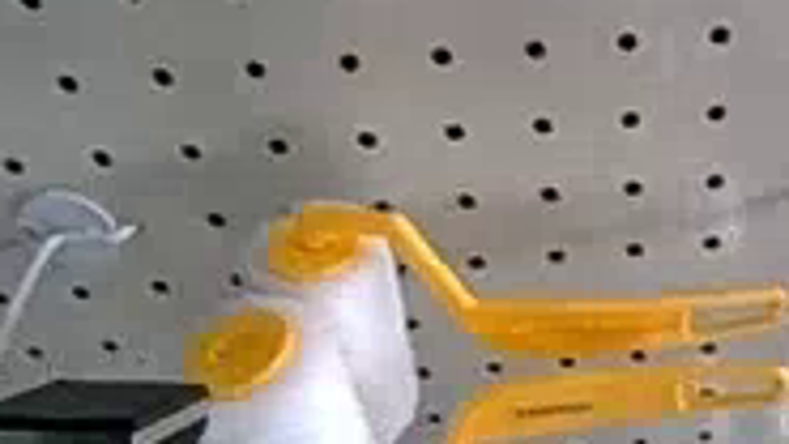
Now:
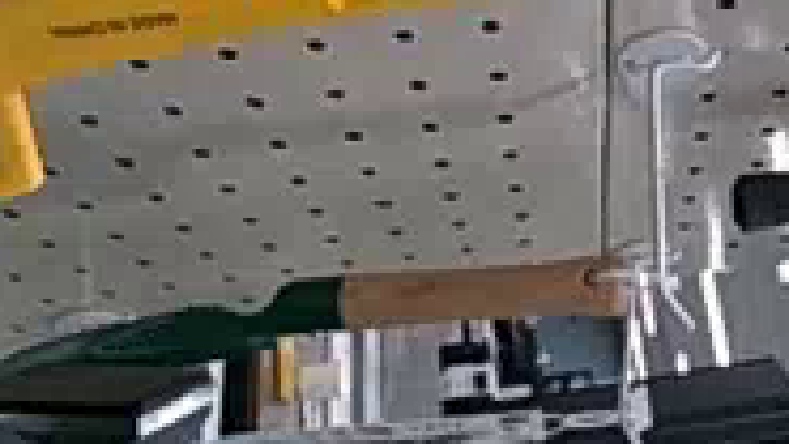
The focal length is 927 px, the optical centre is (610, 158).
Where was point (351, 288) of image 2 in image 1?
out of view
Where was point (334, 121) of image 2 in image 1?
out of view
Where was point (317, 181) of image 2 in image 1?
out of view
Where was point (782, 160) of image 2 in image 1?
out of view
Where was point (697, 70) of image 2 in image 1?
out of view
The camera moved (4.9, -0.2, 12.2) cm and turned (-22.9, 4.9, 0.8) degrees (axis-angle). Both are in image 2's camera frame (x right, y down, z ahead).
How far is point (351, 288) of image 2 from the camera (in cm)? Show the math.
Match in image 1: out of view, so can't triangulate
Estimated depth ≈ 29.7 cm
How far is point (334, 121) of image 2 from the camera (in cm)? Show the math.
Match in image 1: out of view, so can't triangulate
Estimated depth ≈ 35.5 cm
